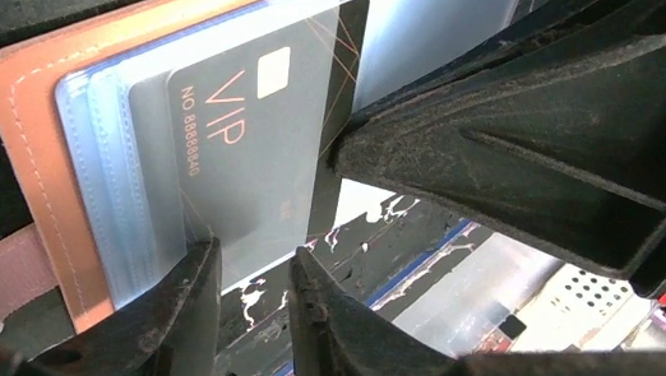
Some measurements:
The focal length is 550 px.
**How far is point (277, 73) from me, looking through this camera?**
12.5 cm, roughly.

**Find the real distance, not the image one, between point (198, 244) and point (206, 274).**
Approximately 2.2 cm.

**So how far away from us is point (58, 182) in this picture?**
I'd say 10.1 cm.

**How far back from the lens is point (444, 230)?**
32.2 cm from the camera.

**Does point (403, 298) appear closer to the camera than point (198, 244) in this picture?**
no

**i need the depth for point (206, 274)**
About 11.7 cm from the camera.

